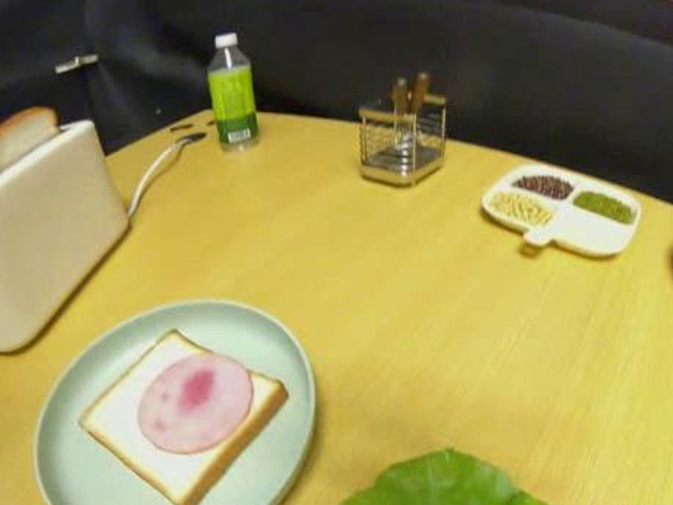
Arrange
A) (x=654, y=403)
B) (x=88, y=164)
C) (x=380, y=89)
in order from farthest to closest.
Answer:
(x=380, y=89), (x=88, y=164), (x=654, y=403)

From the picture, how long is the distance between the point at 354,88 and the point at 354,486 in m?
0.70

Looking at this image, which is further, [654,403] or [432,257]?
[432,257]

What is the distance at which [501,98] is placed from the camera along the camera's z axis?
2.070 feet

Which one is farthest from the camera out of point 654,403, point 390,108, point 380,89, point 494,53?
point 380,89

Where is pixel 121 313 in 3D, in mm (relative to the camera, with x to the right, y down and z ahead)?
(-204, 51, 419)

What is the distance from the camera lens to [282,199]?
0.57m

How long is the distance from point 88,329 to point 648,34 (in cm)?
71.5

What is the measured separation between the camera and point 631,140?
547 millimetres

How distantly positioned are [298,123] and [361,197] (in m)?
0.34

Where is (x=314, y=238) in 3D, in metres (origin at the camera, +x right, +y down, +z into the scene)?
(-0.022, -0.017, 0.484)

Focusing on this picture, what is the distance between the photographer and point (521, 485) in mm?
228

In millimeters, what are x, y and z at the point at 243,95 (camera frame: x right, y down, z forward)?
(-148, -271, 671)

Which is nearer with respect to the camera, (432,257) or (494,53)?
(432,257)

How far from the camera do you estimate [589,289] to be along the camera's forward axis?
14.51 inches

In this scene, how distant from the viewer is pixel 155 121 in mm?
1120

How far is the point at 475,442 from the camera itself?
260mm

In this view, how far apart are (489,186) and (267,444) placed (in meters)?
0.41

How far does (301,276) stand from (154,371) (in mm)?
170

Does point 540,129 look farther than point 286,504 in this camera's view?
Yes

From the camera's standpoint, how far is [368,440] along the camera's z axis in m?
0.28

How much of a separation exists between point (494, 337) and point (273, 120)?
2.183 ft

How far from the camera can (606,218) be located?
1.422 ft
